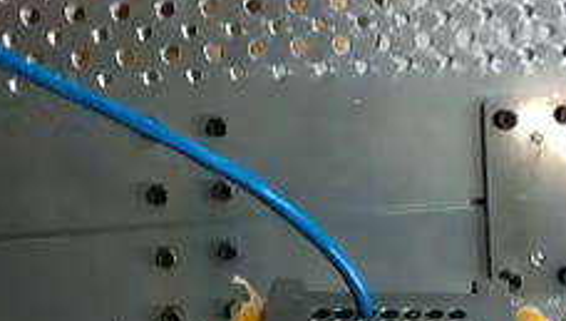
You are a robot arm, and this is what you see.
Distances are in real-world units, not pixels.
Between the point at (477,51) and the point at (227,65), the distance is 12.0 cm.
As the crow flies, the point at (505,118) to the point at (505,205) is 4.3 cm.
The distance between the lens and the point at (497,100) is 35.5 cm.
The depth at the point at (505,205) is 35.8 cm.
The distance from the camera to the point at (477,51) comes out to 35.7 cm.
